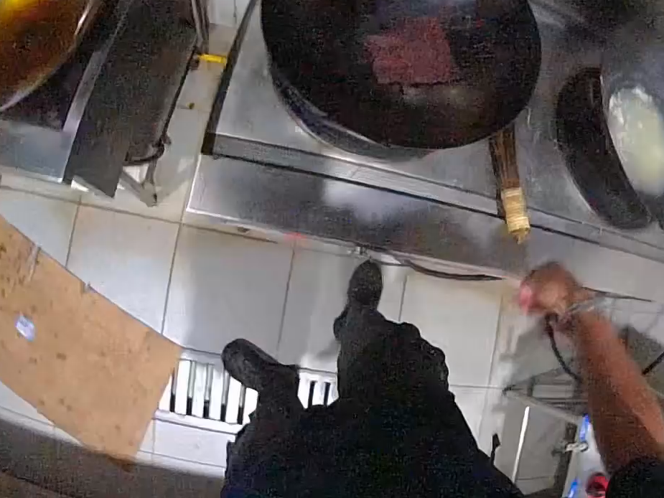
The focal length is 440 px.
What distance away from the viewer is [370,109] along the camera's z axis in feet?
2.379

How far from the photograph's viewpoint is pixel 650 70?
83.1 centimetres

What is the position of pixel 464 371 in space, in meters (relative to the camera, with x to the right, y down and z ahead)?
(0.516, 0.490, 1.638)

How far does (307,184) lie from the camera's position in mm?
767

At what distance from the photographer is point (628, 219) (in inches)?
34.22

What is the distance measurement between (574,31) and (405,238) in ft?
2.211

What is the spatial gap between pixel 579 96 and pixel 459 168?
14.55 inches

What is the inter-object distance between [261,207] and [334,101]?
0.222m

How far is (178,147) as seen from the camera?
5.062ft

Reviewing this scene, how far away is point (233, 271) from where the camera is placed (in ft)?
4.956

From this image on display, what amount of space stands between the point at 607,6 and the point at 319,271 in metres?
1.213

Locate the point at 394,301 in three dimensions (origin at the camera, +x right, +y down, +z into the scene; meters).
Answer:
(0.222, 0.189, 1.554)

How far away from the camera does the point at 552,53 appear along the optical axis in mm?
848

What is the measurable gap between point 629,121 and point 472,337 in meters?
1.051

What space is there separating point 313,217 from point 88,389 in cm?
127.4

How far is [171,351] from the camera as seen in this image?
1514 mm

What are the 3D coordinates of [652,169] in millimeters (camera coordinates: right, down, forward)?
(757, -196, 838)

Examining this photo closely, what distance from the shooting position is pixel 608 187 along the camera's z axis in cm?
86.7
